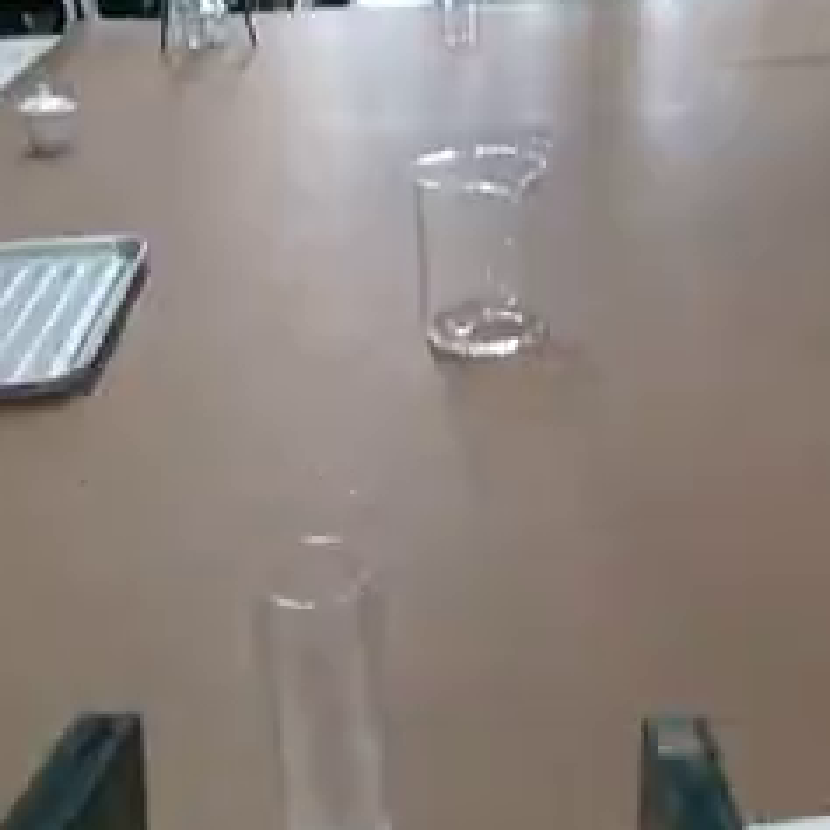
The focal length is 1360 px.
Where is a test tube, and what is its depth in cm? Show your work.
Pixel: (316, 618)
Endpoints: (281, 776), (382, 768)
Span in pixels = √((382 − 281)² + (776 − 768)²) = 101 px
Physical span ≈ 1.6 cm
Distance from the camera = focal length × physical span / span in pixels = 1360 × 1.6 / 101 = 21.5 cm
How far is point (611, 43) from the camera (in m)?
1.58
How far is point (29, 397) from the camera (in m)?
0.72
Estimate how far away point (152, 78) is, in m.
1.55
